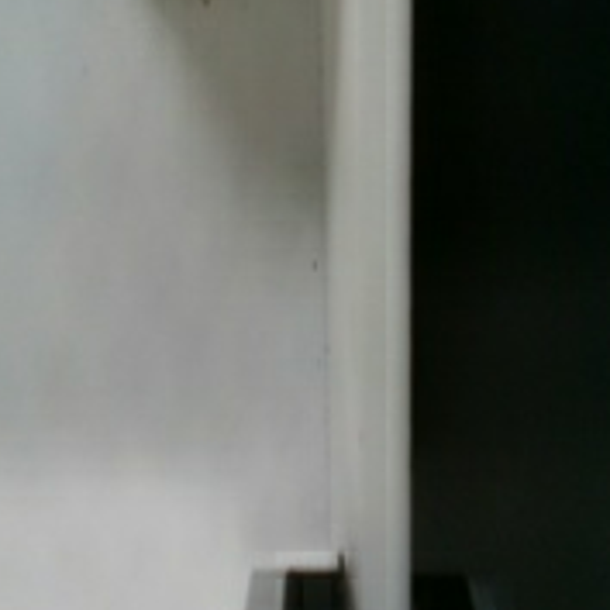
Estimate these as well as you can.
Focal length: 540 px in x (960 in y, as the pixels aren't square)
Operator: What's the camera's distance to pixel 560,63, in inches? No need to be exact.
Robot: It's roughly 4 inches from the lens.
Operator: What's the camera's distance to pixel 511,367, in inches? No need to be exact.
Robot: It's roughly 4 inches from the lens.
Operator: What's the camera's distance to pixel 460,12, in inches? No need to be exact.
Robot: It's roughly 4 inches from the lens.
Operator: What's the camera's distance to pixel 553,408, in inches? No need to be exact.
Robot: It's roughly 4 inches from the lens.
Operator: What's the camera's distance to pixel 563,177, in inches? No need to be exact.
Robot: It's roughly 4 inches from the lens.
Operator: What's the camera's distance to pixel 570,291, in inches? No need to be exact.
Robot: It's roughly 4 inches from the lens.
